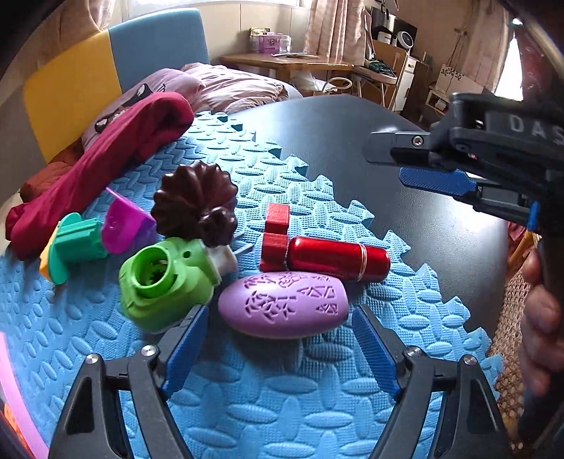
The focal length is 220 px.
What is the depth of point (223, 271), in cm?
12.7
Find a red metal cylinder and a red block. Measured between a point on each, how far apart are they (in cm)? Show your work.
Red metal cylinder: pixel (338, 258), depth ≈ 13.4 cm
Red block: pixel (276, 231), depth ≈ 13.5 cm
Offset across the image ≈ 4.3 cm
Depth offset = 13.5 − 13.4 = 0.1 cm
Total distance = √(offset across the image² + depth offset²) = √(4.3² + 0.1²) = 4.3 cm
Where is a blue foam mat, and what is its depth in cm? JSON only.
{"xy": [268, 399], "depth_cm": 10.4}
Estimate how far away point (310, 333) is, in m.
0.108
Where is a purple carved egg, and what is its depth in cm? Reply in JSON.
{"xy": [283, 305], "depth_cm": 10.8}
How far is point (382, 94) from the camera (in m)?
1.346
